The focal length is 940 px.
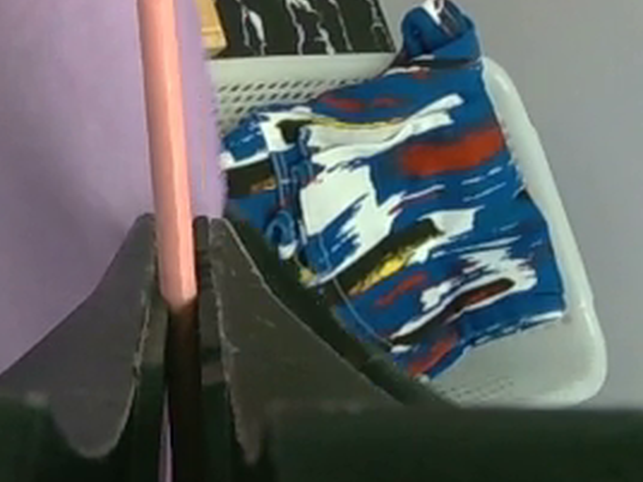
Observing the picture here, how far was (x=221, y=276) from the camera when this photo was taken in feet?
0.375

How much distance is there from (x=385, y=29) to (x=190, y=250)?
749 millimetres

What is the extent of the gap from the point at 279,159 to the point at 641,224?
0.981 ft

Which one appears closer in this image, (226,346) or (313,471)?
(313,471)

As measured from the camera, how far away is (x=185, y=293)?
0.110 m

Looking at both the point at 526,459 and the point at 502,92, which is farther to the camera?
the point at 502,92

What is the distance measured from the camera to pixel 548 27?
76.8cm

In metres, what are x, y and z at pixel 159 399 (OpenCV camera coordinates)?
(-0.014, 0.013, 0.079)

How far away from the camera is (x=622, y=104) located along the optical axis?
74.0 centimetres

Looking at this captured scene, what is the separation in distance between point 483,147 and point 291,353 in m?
0.627

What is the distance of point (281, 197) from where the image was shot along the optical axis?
636 mm

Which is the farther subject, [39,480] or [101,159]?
[101,159]

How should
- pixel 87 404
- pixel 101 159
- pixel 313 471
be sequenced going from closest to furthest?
pixel 313 471
pixel 87 404
pixel 101 159

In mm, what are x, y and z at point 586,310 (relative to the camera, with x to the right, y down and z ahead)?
(194, 49, 734)

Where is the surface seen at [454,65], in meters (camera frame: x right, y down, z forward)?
(0.092, -0.123, 0.661)

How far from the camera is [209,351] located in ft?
0.306

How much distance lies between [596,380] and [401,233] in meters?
0.173

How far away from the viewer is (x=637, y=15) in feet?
2.348

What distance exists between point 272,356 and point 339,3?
75.5cm

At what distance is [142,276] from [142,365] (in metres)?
0.027

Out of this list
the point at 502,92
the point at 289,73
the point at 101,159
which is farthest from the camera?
the point at 502,92

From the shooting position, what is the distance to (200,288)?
0.364ft

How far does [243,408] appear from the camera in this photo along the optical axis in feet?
0.251
